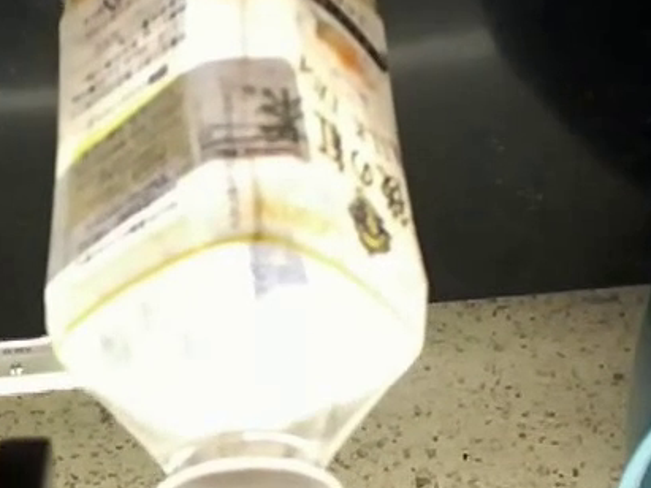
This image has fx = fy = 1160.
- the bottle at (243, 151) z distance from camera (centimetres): 19.1
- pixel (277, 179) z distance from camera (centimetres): 19.0
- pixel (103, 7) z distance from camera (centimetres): 23.0
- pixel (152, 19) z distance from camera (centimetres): 21.8
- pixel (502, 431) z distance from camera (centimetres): 52.3
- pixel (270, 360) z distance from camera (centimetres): 18.3
